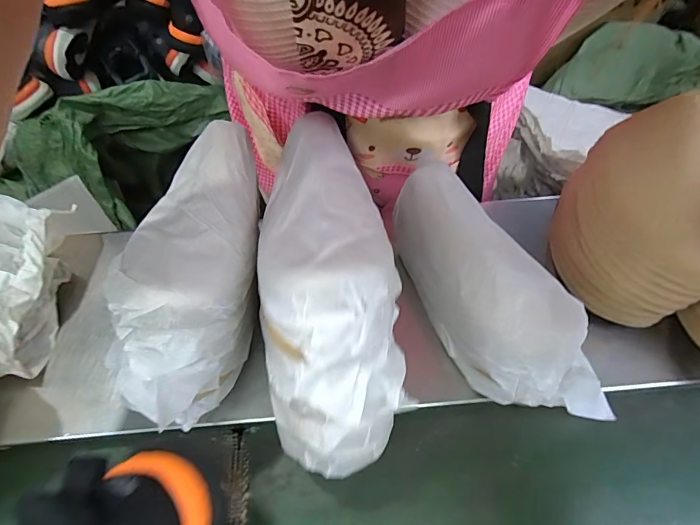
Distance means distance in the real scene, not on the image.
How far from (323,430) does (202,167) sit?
235mm

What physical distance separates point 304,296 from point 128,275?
136 mm

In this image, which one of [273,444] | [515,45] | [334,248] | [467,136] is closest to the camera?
[515,45]

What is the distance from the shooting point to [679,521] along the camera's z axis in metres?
0.324

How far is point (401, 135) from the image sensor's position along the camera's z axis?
1.310 ft

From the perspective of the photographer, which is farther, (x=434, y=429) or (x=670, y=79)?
(x=670, y=79)

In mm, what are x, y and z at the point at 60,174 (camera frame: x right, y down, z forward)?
(-587, -178, 820)

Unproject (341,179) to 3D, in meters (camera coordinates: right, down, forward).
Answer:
(-0.007, -0.066, 0.318)

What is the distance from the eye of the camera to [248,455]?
366 millimetres

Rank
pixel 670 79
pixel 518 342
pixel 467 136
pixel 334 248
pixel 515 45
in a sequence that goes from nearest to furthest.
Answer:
pixel 515 45 < pixel 334 248 < pixel 518 342 < pixel 467 136 < pixel 670 79

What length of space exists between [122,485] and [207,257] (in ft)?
0.489

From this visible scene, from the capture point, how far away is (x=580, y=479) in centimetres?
34.6

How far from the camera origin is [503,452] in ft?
1.178

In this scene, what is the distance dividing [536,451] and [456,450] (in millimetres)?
71

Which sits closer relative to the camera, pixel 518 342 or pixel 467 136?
pixel 518 342

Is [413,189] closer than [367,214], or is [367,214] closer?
[367,214]

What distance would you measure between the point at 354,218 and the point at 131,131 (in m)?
0.835

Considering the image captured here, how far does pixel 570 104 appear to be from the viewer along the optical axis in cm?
79.7

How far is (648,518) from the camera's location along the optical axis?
326 mm

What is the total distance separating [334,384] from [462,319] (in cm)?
13.6

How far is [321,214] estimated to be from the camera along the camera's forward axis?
0.291 meters

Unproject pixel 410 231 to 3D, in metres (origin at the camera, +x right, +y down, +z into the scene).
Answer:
(0.057, -0.030, 0.383)

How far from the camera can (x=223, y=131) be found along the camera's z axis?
35.8cm
